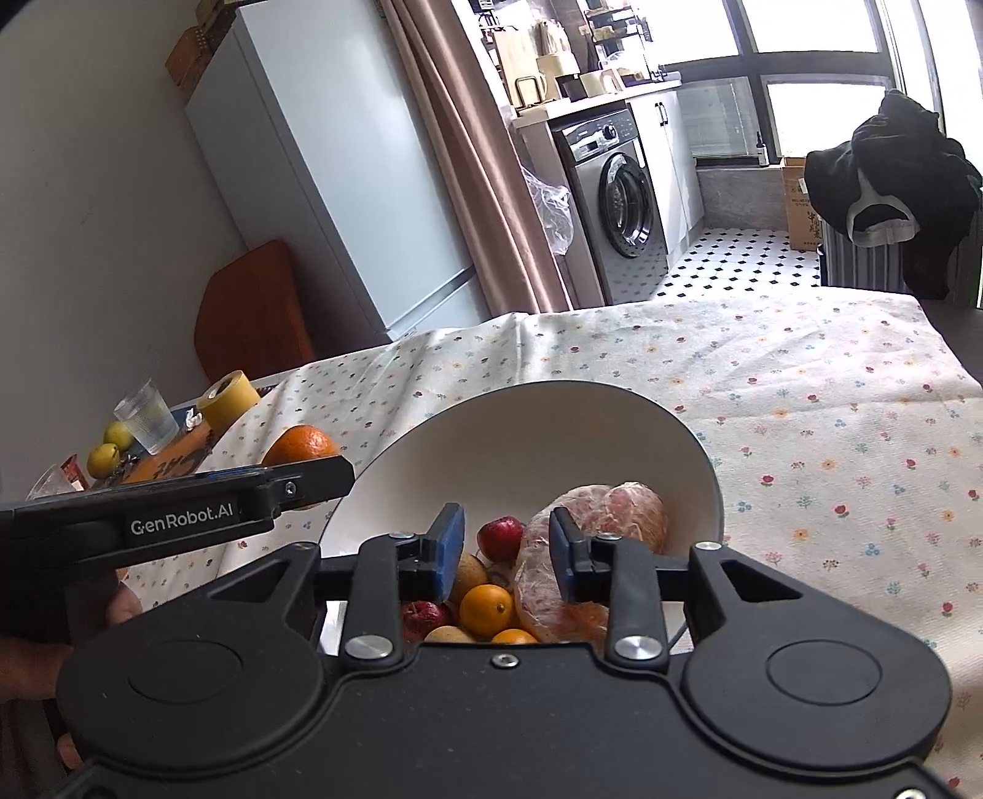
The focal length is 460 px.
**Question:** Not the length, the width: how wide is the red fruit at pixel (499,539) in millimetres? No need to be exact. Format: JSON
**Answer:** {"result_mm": 21}

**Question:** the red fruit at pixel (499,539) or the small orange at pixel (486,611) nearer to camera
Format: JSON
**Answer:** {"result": "small orange"}

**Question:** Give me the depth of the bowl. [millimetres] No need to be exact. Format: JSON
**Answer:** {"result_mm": 278}

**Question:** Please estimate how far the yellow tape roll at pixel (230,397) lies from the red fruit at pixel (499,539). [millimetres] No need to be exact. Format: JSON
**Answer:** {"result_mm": 441}

